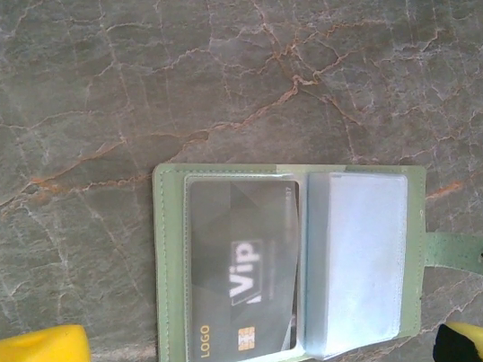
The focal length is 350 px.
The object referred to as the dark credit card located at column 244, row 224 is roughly 3 in long.
